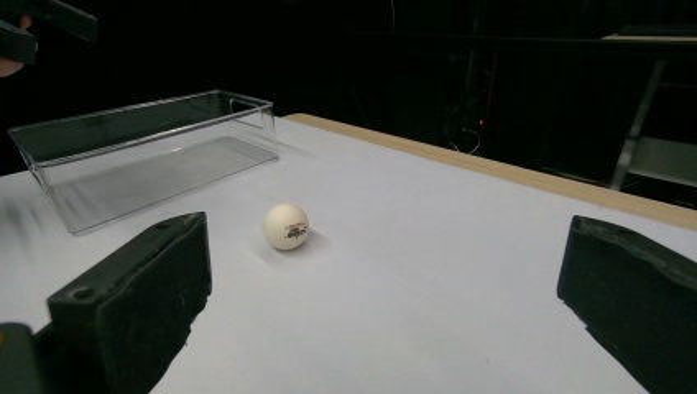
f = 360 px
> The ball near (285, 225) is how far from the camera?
That's 29.0 cm.
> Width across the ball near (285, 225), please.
3.6 cm
